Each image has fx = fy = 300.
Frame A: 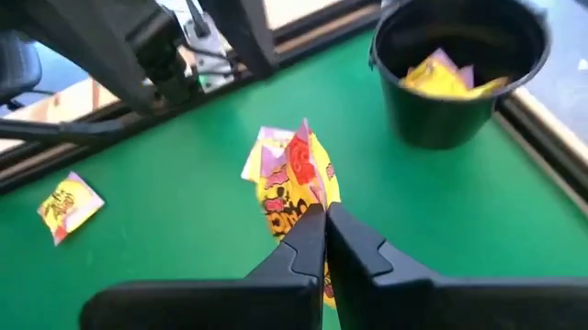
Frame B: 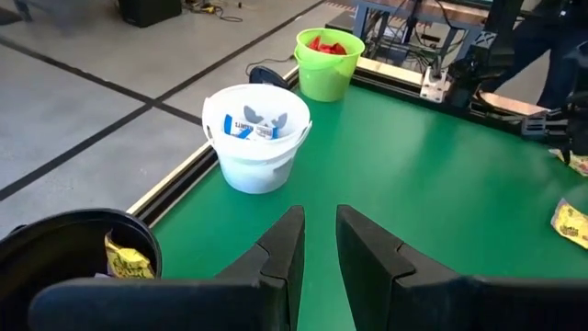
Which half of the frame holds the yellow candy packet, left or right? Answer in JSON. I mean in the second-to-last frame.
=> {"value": "left"}
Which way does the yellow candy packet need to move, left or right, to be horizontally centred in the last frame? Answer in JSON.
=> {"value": "left"}
